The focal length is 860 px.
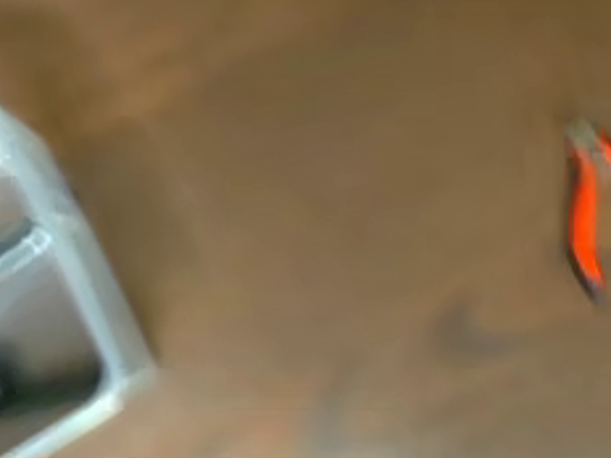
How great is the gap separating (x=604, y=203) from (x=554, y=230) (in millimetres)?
32

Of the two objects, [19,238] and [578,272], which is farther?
[19,238]

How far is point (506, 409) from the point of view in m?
0.46

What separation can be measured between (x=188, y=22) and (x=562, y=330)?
279mm

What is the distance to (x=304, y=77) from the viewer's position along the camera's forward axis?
49.6 cm

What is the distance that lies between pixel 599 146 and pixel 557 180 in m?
0.03

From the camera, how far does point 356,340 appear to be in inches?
18.73

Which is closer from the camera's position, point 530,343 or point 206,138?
point 530,343

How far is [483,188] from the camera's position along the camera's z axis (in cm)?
47.6

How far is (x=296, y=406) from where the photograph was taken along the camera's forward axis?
0.48 metres

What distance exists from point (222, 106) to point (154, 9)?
2.92 inches

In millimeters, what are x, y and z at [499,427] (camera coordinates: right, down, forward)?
(105, 107, 461)

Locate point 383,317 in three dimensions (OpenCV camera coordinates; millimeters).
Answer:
(44, 48, 475)

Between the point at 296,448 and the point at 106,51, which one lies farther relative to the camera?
the point at 106,51

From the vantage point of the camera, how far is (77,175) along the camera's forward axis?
19.94 inches

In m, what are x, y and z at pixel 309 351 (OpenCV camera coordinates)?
(0.004, 0.067, 0.479)

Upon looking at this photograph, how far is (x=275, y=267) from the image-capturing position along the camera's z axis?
1.595ft

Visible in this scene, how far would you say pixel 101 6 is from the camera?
51.6 centimetres

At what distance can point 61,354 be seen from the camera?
49.5cm

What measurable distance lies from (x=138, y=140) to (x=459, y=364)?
223 mm

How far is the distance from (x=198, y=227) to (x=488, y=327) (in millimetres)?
172
